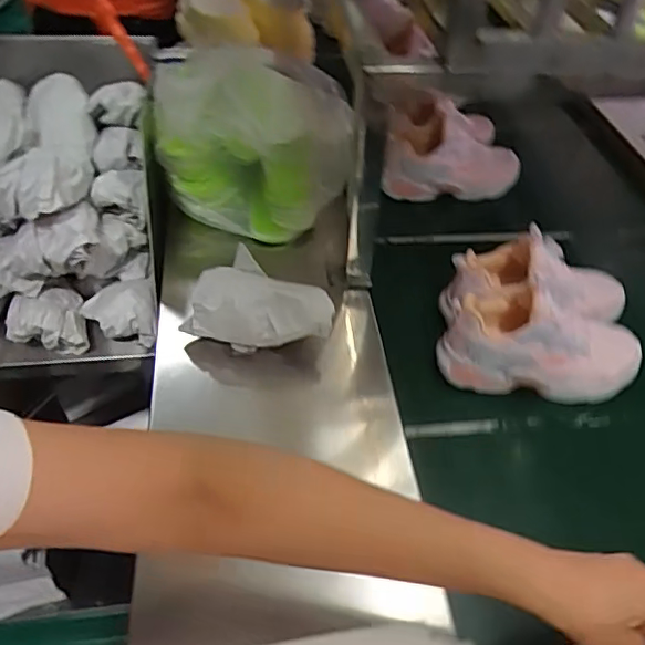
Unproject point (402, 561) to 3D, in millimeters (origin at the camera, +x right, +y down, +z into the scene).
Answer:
(51, 152, 390)

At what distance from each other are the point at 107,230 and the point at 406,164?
1.430ft

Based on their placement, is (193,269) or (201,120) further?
(193,269)

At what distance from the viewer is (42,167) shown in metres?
0.64

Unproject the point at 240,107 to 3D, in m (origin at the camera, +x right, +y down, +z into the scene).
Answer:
(-0.096, -0.251, 0.724)

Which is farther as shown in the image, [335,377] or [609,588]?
[335,377]

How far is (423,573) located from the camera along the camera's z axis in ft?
1.29

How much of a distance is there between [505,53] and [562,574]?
1.502 feet

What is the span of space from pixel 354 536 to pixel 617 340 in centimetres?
44.4

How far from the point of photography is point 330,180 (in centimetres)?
79.9

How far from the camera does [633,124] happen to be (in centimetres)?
101.3

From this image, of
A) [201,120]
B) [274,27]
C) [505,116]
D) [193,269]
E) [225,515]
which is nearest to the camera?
[225,515]

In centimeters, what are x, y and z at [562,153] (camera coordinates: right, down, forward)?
(48.1, -33.9, 123.5)

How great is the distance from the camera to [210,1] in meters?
1.08

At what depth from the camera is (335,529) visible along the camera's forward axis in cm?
38.0

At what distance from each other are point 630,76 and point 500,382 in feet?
1.12

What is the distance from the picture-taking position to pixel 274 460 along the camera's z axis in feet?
1.27

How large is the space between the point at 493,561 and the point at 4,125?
716 mm

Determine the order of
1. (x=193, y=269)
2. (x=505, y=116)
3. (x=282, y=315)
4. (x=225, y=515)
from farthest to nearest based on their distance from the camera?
(x=505, y=116), (x=193, y=269), (x=282, y=315), (x=225, y=515)

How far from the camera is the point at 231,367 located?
65.9cm

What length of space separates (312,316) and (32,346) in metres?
0.34

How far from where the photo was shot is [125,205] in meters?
0.71

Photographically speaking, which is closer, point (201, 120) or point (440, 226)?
point (201, 120)
